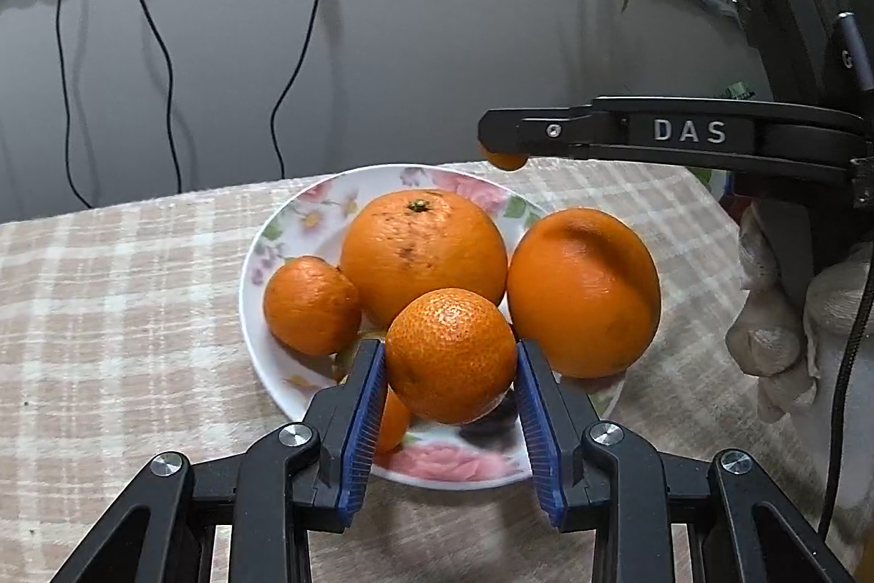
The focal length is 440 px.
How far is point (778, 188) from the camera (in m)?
0.102
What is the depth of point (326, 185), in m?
0.221
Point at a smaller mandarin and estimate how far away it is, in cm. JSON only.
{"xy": [310, 304], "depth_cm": 14.4}
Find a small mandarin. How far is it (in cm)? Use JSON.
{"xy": [451, 354], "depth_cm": 10.0}
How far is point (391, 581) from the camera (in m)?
0.123
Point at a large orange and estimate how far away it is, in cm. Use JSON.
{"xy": [422, 253], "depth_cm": 16.5}
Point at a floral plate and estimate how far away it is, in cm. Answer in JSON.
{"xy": [439, 463], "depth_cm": 13.8}
